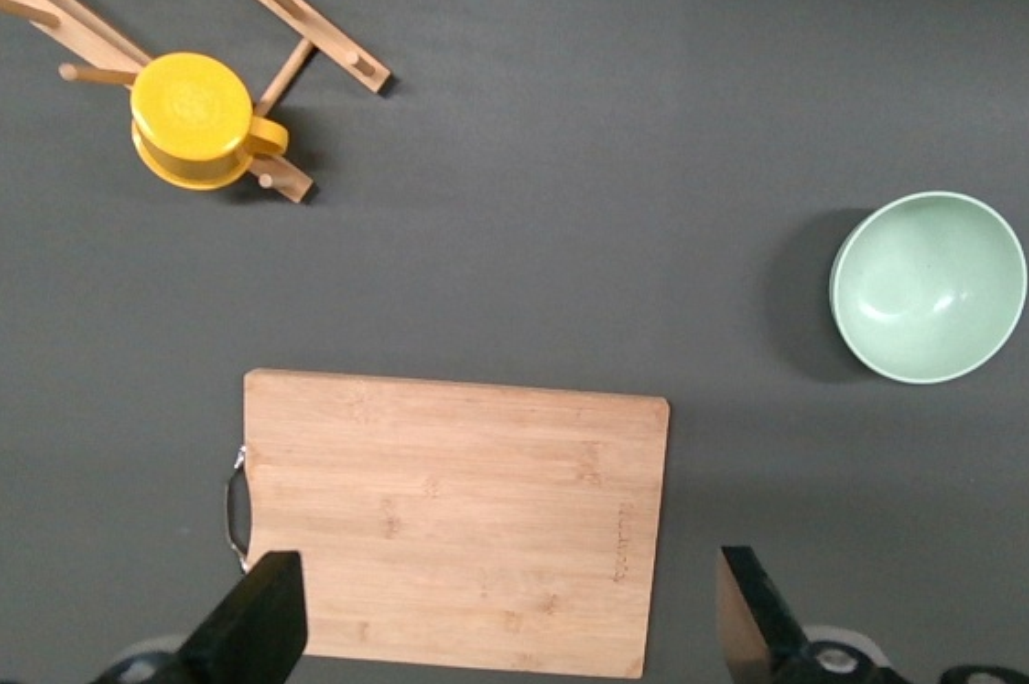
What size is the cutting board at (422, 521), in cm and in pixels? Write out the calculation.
Physical size ≈ 32.8 cm
Edges: (251, 509), (656, 539)
Size in pixels = √((656 − 251)² + (539 − 509)²) = 406 px
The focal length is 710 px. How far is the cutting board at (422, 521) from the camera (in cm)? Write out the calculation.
Distance from the camera = focal length × physical size ÷ size in pixels = 710 × 32.8 ÷ 406 = 57.4 cm
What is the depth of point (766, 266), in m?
0.54
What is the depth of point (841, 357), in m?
0.55
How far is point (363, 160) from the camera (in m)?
0.54
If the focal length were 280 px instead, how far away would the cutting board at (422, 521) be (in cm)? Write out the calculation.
Distance from the camera = focal length × physical size ÷ size in pixels = 280 × 32.8 ÷ 406 = 22.6 cm
